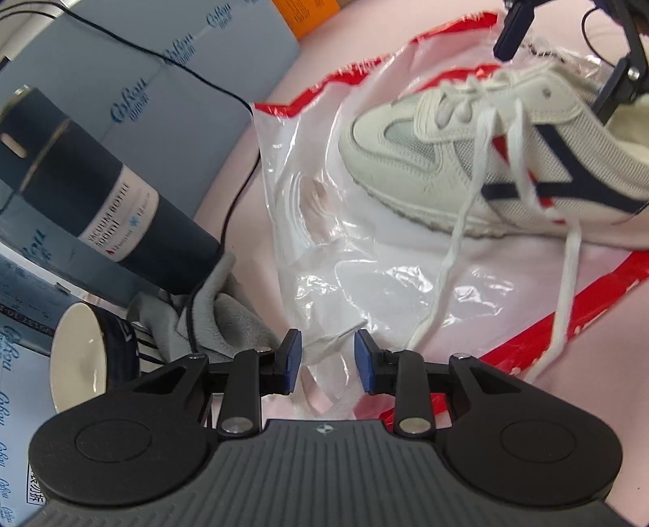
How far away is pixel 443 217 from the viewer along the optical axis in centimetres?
15.9

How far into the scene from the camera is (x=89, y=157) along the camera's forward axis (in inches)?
5.82

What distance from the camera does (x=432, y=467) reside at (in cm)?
4.5

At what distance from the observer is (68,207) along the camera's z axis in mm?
143

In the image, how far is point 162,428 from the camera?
2.07 inches

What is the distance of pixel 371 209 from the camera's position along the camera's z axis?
20.0 centimetres

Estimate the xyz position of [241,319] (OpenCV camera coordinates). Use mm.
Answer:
(-50, 33, 175)

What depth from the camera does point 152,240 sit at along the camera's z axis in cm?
19.8

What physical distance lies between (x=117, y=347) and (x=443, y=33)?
0.413 meters

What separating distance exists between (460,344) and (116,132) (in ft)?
1.048

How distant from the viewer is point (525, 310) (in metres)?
0.123

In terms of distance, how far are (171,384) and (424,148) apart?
15.8 cm

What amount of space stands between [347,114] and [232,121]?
0.543ft

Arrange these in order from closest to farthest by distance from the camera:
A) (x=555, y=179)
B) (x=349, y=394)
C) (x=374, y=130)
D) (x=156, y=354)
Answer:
(x=555, y=179) → (x=349, y=394) → (x=374, y=130) → (x=156, y=354)

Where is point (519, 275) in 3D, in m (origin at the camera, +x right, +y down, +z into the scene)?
(0.102, 0.005, 0.136)

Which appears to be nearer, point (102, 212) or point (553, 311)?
point (553, 311)

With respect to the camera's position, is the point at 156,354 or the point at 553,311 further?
the point at 156,354

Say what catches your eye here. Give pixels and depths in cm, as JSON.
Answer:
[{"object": "sneaker", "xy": [506, 154], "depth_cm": 11.3}]
